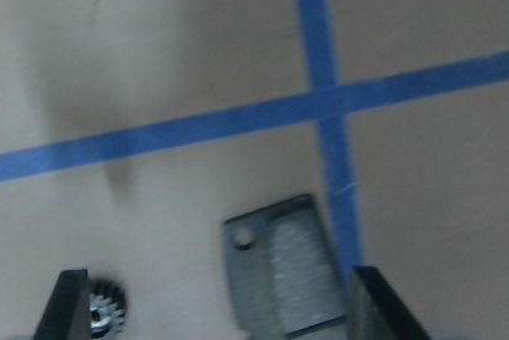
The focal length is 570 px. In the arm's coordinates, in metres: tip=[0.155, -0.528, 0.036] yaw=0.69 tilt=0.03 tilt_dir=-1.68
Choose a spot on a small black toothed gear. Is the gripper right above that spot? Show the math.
Small black toothed gear: at (102, 305)
Where the gripper would land: (210, 229)
Gap right in the picture ≈ -0.040 m
Gap up in the picture ≈ -0.027 m
Picture right, in the arm's axes = (cos(yaw), sin(yaw)) = (cos(0.69), sin(0.69)) = (0.771, 0.637)
Picture up, in the arm's axes = (-sin(yaw), cos(yaw)) = (-0.637, 0.771)
Move = gap right × picture right + gap up × picture up = -0.040 × (0.771, 0.637) + (-0.027) × (-0.637, 0.771) = (-0.014, -0.046) m
Target = tip + move = (0.155, -0.528) + (-0.014, -0.046) = (0.141, -0.574) m
Length of the move = √((-0.014)² + (-0.046)²) = 0.048 m
Lined up (within 0.02 m)? 0.048 ≥ 0.02, so no
